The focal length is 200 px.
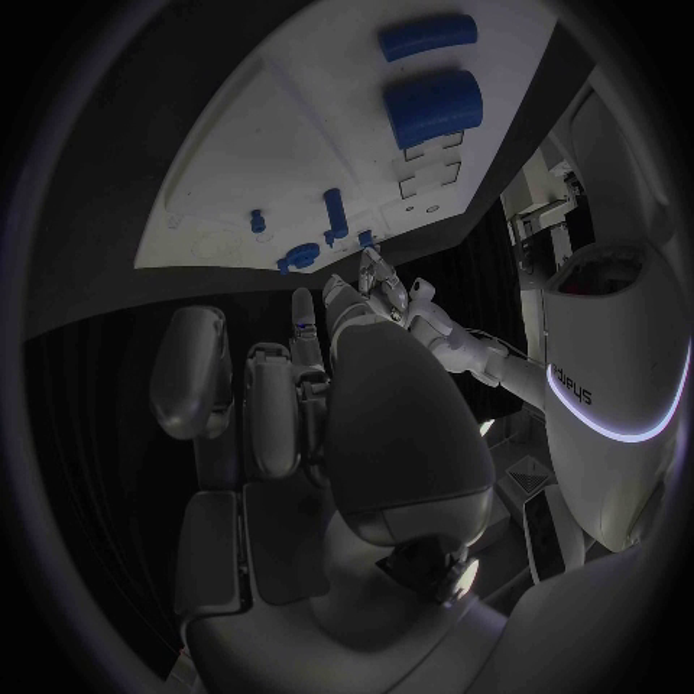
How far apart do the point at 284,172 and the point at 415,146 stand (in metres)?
0.113

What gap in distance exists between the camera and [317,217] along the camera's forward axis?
204 mm

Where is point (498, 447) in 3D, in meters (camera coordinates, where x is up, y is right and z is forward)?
(-1.075, 2.075, 1.956)

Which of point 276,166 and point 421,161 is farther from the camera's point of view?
point 421,161

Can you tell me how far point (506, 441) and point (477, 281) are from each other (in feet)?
6.873

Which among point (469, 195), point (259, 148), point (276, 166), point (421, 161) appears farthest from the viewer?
point (469, 195)

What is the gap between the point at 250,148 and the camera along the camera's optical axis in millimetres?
89

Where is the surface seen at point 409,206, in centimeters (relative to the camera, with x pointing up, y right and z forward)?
(16.7, 10.2, 25.1)

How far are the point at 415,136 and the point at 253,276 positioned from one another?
0.358 metres

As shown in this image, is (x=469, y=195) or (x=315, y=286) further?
(x=315, y=286)

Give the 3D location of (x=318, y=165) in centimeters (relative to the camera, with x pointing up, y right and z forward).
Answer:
(11.4, -1.8, 12.8)

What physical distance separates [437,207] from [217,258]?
0.345 m

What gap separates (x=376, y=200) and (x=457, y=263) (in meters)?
1.275

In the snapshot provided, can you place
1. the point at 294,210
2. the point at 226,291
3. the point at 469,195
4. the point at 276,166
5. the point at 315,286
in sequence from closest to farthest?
the point at 276,166
the point at 294,210
the point at 469,195
the point at 226,291
the point at 315,286

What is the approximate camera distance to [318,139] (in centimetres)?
10.4

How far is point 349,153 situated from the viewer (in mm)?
139

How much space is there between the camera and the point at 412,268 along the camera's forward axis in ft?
3.869

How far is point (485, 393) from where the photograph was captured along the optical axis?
1163mm

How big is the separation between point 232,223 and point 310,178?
8.1 cm

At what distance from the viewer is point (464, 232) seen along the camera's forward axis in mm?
487

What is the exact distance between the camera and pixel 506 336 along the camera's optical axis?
111.8 cm

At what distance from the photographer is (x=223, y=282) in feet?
1.084

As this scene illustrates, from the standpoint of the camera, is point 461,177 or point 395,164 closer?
point 395,164
